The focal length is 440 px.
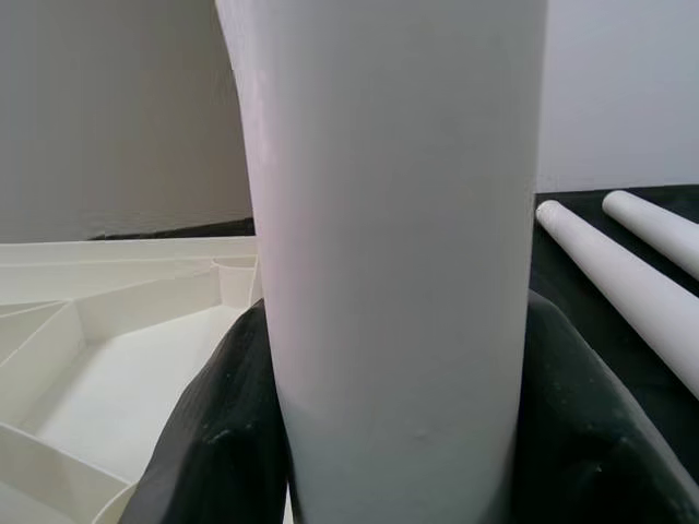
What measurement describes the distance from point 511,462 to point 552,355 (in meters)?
0.02

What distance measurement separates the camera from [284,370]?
2.40 inches

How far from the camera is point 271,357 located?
6.5 cm

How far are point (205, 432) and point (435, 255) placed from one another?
0.117 feet

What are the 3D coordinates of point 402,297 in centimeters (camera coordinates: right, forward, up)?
(0.6, 5.4, -0.5)

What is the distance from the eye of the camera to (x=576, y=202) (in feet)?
1.80

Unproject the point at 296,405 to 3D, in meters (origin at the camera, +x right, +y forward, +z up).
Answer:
(-0.007, 0.061, -0.021)

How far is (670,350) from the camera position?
0.29m

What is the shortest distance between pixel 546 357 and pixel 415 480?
0.03m

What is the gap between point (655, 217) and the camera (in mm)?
463

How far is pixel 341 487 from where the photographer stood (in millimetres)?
61

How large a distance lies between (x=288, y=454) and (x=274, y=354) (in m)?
0.02

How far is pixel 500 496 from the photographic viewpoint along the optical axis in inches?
2.47

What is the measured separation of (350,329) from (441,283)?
1.3 cm

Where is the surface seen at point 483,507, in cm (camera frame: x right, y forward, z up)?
(1.9, 6.1, -3.5)

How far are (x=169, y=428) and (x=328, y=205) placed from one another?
3.8 centimetres

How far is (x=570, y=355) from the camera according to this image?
6.2 cm

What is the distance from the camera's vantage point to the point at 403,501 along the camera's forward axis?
0.194ft
